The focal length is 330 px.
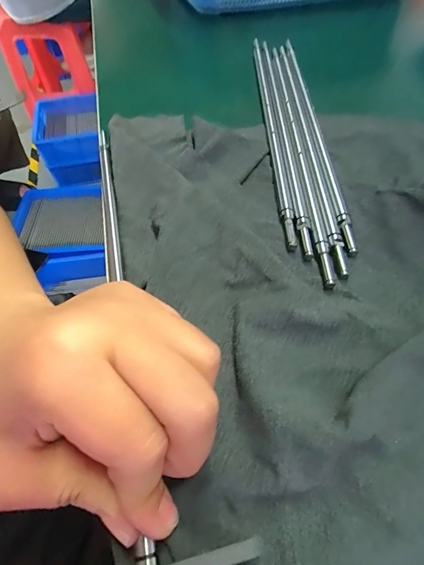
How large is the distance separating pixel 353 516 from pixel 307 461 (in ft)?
0.089

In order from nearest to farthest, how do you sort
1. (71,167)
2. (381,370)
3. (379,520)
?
(379,520)
(381,370)
(71,167)

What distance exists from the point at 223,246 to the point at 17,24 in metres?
1.284

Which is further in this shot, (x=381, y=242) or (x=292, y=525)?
(x=381, y=242)

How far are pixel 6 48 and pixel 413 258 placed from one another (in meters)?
1.454

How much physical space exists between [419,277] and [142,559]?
0.578 feet

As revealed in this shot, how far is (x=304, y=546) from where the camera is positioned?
0.114 meters

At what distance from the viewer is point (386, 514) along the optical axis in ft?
0.377

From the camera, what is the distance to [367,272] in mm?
177

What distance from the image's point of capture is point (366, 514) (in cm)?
11.7

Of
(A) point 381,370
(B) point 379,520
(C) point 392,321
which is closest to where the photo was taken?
(B) point 379,520

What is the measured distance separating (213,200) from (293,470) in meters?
0.148

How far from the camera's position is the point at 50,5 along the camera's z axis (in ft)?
3.164

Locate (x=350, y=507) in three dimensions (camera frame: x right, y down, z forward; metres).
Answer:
(0.050, 0.081, 0.119)

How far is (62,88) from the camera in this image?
1466 millimetres

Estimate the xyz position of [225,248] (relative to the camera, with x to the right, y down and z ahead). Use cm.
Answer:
(0.8, -1.9, 18.2)

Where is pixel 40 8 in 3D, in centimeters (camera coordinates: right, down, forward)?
(-50.5, -80.8, 97.1)

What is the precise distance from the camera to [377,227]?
193mm

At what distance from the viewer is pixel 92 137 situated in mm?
1078

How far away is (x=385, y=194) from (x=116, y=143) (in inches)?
7.05

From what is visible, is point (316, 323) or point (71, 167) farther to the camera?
point (71, 167)

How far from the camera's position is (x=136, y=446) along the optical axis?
9.5 centimetres

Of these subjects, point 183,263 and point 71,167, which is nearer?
point 183,263
